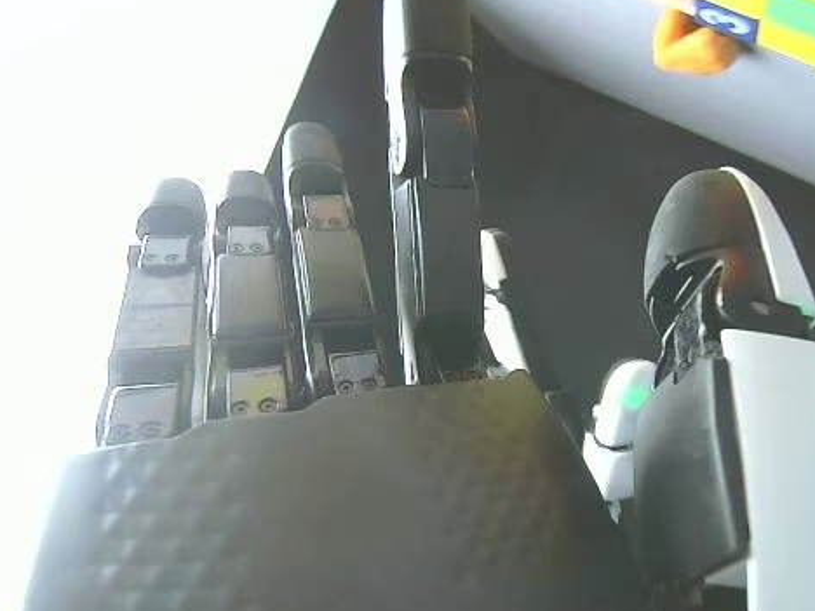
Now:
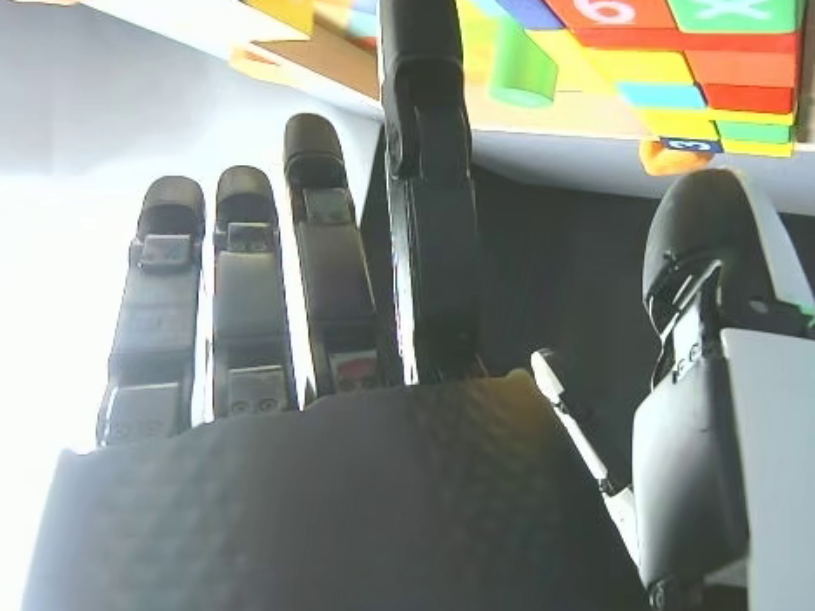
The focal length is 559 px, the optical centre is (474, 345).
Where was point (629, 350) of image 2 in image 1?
[575, 264]
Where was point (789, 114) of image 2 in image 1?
out of view
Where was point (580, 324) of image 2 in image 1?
[534, 225]
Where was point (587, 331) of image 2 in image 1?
[539, 234]
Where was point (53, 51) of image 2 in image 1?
out of view
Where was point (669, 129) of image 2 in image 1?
out of view
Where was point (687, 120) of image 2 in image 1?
out of view
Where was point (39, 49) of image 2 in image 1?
out of view
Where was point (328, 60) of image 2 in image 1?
out of view
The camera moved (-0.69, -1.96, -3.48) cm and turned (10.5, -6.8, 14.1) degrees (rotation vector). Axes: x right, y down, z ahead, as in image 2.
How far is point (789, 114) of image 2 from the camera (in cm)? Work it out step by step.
Same point in image 1: out of view, so can't triangulate
Depth: about 19.5 cm
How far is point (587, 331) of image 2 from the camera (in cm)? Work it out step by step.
Same point in image 1: (539, 234)
Lens distortion: small
Corrected for the turn = (539, 234) rotated by (-10.5, 6.8, -14.1) degrees = (588, 315)
Shift in y = 315 - 331 = -16 px
Pixels from centre = 315 - 345 = -30 px
Depth = (focal length * move down - pixels from centre * move ahead) / shift = (559 * (-1.96) - (-30) * (-3.48)) / (-16) = (-1095.64 - 104.4) / (-16) = -1200.04 / (-16) = 75.0 cm
